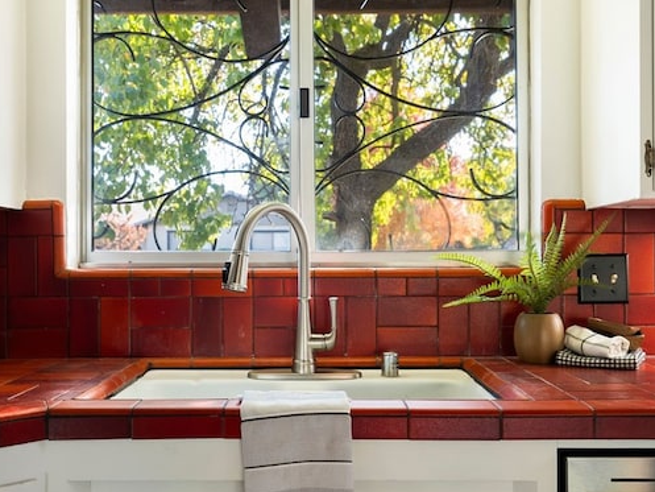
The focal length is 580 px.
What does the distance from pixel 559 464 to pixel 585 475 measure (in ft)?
0.15

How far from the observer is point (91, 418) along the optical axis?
0.97 meters

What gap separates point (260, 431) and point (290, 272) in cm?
60

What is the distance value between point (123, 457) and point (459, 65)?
1.32m

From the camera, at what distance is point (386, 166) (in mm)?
1633

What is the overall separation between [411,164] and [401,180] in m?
0.05

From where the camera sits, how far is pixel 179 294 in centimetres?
152

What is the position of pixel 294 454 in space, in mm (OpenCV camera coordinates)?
(-57, 356, 979)

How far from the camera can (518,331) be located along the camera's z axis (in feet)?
4.73

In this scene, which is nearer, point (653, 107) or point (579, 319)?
point (653, 107)

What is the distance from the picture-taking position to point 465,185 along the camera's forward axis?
164 centimetres

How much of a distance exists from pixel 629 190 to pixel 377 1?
848 millimetres

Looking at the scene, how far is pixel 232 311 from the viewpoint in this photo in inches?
59.7

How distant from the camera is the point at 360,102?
64.7 inches

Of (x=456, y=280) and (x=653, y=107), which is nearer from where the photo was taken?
(x=653, y=107)

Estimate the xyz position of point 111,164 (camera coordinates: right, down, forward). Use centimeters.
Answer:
(-61, -23, 163)

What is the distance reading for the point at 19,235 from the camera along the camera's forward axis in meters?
1.51

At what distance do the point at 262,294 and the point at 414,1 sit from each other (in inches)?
36.5

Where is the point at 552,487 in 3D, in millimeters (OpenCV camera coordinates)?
(385, 413, 989)

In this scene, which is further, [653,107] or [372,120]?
[372,120]

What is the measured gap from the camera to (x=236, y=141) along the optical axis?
5.35 ft
